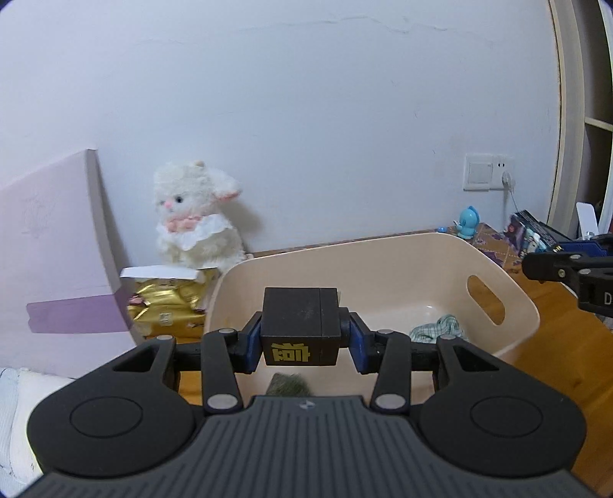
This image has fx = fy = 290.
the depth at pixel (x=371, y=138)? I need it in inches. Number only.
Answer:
20.4
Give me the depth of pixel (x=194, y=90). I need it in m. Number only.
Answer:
0.429
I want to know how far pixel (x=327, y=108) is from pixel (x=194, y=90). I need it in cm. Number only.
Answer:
24.8
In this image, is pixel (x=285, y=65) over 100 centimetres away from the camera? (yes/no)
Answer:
no
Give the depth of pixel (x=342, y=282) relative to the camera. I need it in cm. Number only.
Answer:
35.5
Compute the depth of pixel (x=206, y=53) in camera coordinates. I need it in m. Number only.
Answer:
0.398
